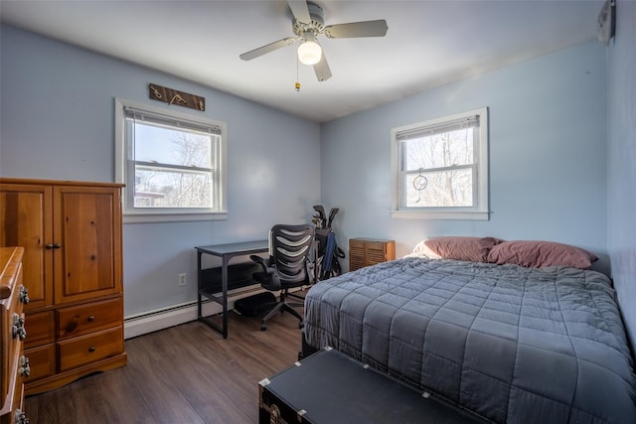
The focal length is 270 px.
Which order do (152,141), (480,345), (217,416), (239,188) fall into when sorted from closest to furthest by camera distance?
(480,345) → (217,416) → (152,141) → (239,188)

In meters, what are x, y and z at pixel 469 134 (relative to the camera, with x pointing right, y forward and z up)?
(1.67, 3.02, 0.85)

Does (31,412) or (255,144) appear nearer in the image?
(31,412)

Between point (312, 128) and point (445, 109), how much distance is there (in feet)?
6.53

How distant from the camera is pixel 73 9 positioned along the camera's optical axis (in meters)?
1.88

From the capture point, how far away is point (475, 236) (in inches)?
114

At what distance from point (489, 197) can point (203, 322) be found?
10.7ft

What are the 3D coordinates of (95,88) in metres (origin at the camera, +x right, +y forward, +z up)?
(-1.95, 2.41, 1.08)

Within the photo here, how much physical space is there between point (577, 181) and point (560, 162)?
21 cm

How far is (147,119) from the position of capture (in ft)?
8.87

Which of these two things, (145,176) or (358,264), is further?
(358,264)

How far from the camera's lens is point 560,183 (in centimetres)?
245

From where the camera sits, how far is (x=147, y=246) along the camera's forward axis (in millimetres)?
2674

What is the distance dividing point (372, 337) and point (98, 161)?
2.67m

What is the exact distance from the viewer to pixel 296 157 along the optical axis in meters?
4.12

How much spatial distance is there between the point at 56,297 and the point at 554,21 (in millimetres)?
4036

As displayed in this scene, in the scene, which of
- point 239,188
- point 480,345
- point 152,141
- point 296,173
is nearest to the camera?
point 480,345

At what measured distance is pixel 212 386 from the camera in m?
1.83

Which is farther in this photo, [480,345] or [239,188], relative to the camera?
[239,188]

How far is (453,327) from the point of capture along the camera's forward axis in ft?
3.99

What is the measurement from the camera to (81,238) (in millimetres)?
1916

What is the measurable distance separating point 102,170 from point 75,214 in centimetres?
73

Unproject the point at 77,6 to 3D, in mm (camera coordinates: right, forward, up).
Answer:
(-1630, 1856, 1391)
